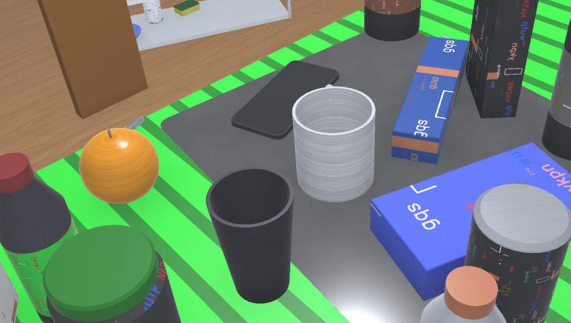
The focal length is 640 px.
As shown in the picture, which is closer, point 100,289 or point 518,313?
point 100,289

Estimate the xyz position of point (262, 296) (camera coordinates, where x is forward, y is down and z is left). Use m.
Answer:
(0.539, 0.114, 0.020)

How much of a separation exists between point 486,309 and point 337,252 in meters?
0.223

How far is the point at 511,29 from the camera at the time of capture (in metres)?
0.649

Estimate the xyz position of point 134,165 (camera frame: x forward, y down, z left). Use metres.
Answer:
(0.614, 0.004, 0.145)

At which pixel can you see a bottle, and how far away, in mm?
(31,225), 471 mm

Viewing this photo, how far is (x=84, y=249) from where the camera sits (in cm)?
42.8

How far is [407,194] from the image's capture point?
58.0 cm

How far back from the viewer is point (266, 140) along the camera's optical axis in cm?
72.0

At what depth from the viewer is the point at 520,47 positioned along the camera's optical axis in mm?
662

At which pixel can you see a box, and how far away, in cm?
(430, 101), 69.4 cm

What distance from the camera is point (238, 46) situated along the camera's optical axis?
2608mm

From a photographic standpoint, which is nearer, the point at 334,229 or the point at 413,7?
the point at 334,229

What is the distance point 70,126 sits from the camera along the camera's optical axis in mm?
2264

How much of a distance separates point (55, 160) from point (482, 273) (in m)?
1.946

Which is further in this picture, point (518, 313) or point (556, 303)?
point (556, 303)

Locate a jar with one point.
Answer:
[109, 279]

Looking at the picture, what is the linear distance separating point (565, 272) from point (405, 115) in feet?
0.734

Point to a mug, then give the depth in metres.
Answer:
(334, 154), 0.596 metres

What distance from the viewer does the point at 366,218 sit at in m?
0.615

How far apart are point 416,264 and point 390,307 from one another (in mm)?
44
